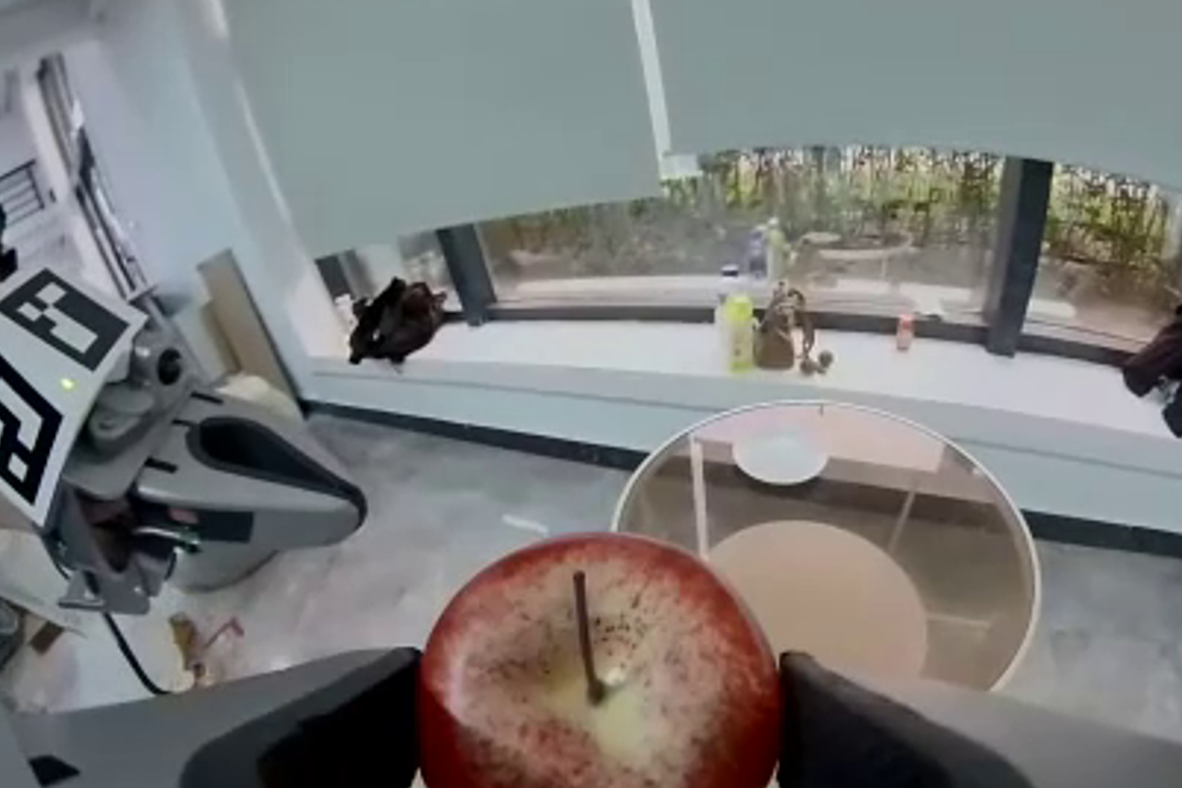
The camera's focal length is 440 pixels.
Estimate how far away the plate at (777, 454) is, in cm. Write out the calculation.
True size ≈ 16.5 cm
Edges: (733, 460), (827, 460)
Size in the image = 827 − 733 = 94 px
Distance = focal length × true size / size in the image = 440 × 16.5 / 94 = 77.2 cm
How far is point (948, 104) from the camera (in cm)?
67.5
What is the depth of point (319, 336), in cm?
215.5
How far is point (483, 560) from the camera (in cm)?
136.9
